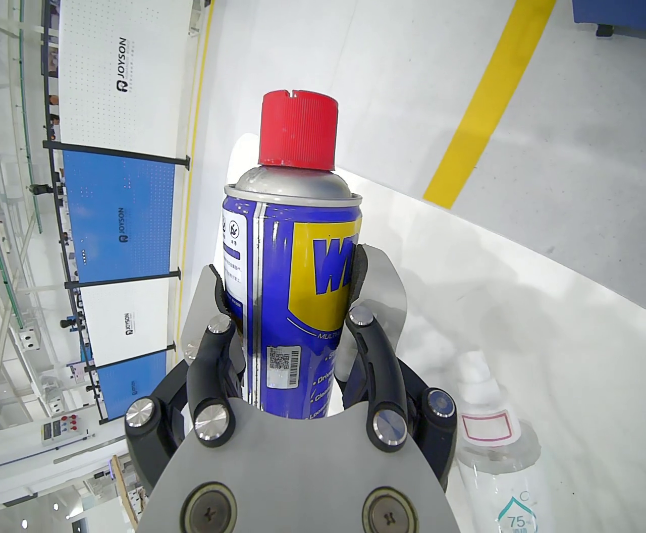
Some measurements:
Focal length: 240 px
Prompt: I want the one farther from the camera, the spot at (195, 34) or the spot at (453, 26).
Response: the spot at (195, 34)

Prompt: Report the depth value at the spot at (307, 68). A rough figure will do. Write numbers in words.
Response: one hundred ten centimetres

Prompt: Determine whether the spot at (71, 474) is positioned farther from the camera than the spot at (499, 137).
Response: yep

